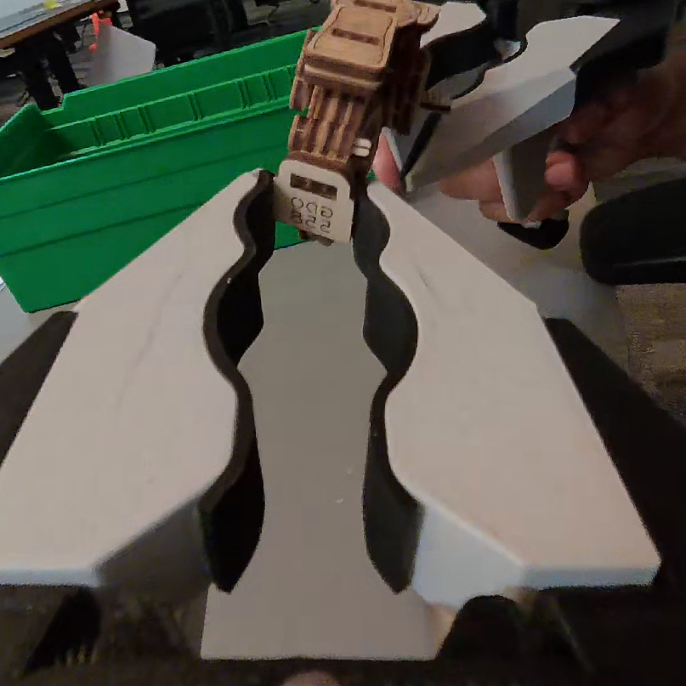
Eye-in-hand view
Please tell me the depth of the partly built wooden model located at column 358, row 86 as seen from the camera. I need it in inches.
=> 4.9 in.
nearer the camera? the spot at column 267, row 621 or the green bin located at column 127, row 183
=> The spot at column 267, row 621.
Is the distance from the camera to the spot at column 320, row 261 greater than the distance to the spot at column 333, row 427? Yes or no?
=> Yes.
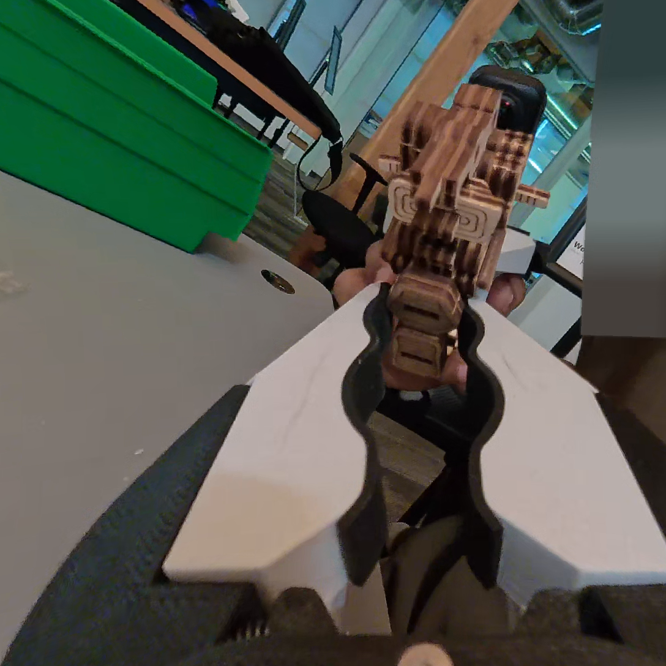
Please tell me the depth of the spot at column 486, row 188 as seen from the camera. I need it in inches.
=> 4.4 in.
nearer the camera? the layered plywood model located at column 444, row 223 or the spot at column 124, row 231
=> The layered plywood model located at column 444, row 223.
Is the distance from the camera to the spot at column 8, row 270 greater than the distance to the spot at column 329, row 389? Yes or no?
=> Yes.
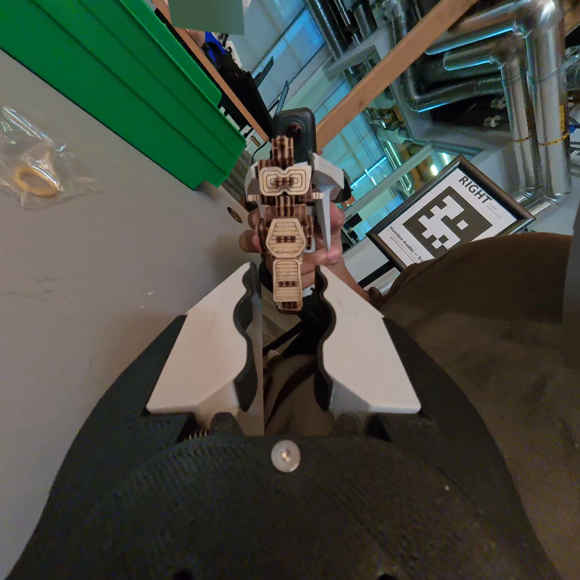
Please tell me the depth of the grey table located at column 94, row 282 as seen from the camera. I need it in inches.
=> 5.9 in.
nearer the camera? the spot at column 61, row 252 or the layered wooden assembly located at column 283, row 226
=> The layered wooden assembly located at column 283, row 226.
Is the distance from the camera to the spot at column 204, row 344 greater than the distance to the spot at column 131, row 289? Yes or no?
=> No.
